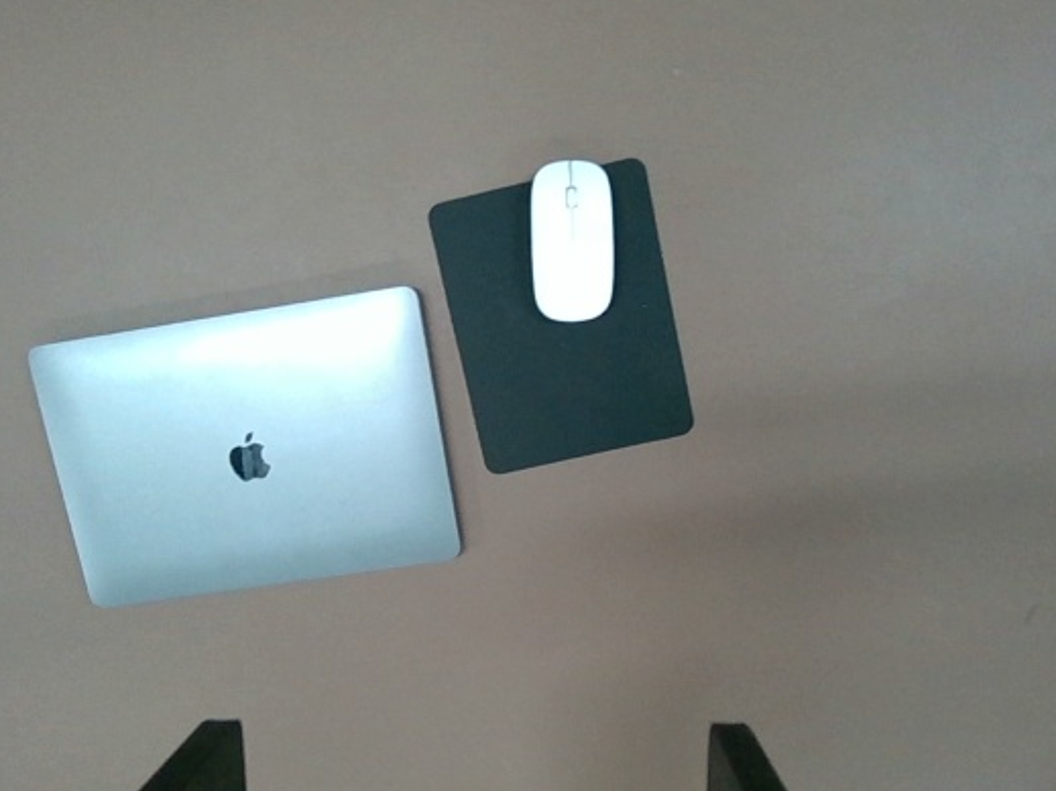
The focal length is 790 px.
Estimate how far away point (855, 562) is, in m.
0.629
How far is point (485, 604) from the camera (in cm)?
63.9
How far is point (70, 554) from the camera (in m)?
0.636
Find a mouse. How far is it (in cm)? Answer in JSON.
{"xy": [570, 188], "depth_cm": 55.6}
